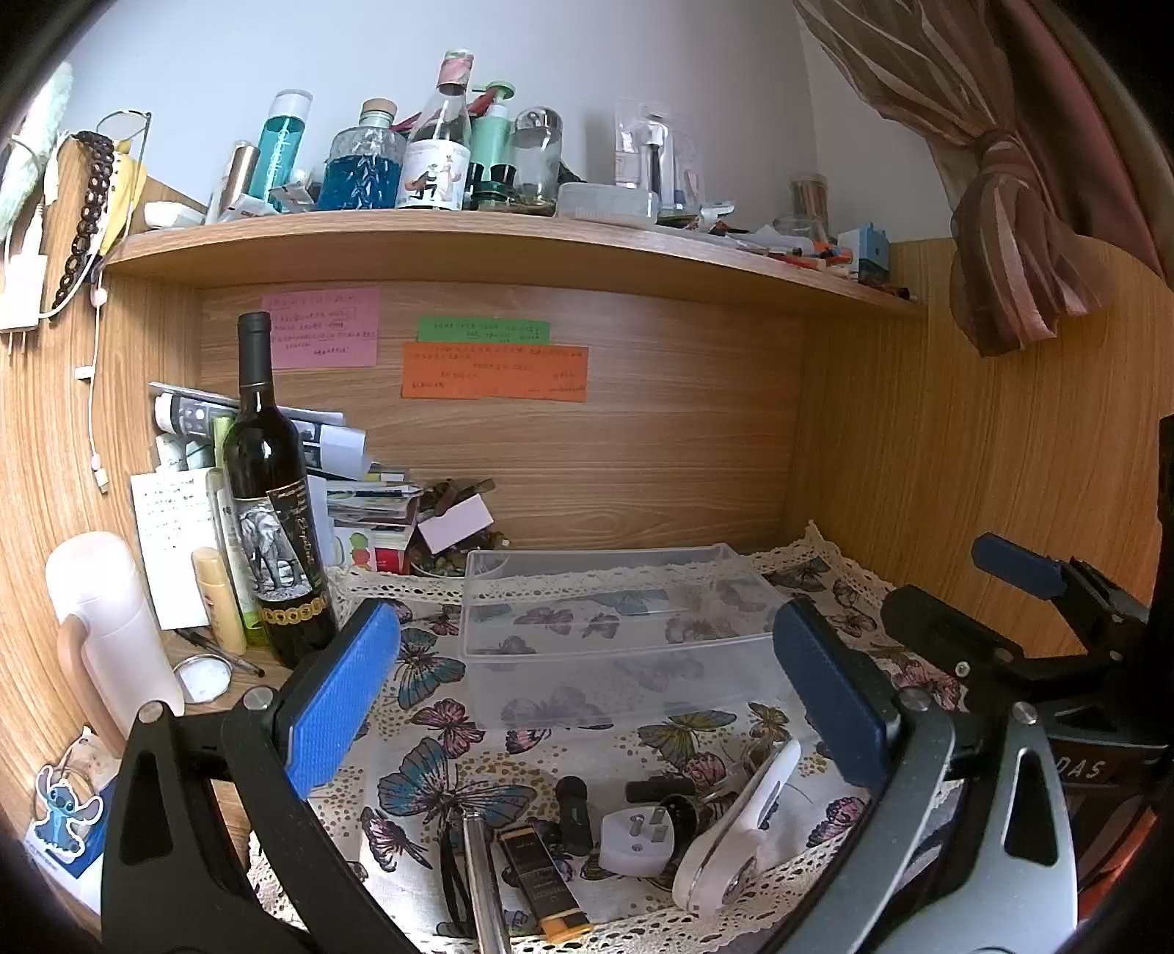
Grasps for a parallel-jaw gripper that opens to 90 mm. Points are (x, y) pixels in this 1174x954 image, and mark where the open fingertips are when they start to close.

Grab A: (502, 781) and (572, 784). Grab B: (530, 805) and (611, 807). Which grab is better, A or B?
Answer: B

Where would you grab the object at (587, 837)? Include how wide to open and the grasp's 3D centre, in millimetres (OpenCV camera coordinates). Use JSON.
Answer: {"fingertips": [[544, 810], [601, 805]], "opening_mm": 34, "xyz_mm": [-9, 195, 210]}

